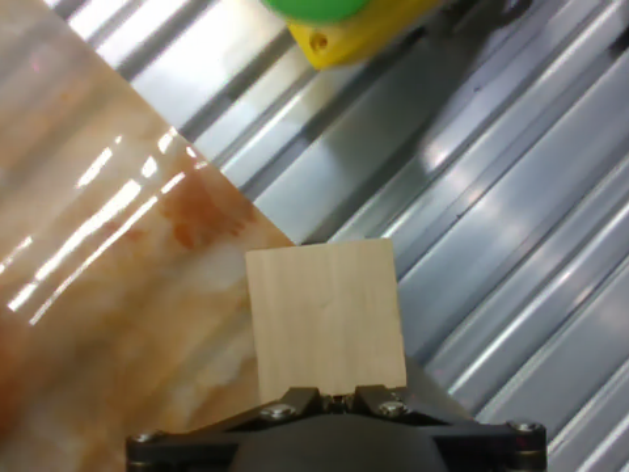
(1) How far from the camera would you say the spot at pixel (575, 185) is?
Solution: Looks like 30.3 centimetres.
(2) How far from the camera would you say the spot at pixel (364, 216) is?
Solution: Looks like 29.6 centimetres.
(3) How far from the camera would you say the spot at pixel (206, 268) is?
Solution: Looks like 29.0 centimetres.
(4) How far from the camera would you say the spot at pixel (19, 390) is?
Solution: Looks like 28.5 centimetres.
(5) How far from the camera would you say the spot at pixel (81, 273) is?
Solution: Looks like 28.6 centimetres.
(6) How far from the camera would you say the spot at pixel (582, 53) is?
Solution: Looks like 30.2 centimetres.
